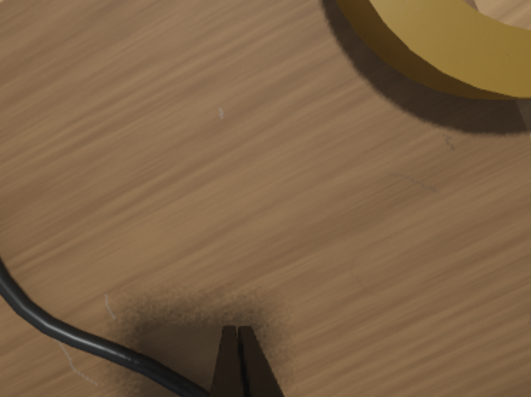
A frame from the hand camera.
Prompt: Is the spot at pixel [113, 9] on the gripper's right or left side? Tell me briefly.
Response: left

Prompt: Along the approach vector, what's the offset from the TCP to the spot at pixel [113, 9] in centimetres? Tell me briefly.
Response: The spot at pixel [113, 9]: 2.7 cm.

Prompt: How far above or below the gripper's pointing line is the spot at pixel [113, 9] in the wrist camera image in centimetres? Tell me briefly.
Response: Around 8.7 cm up, I think.

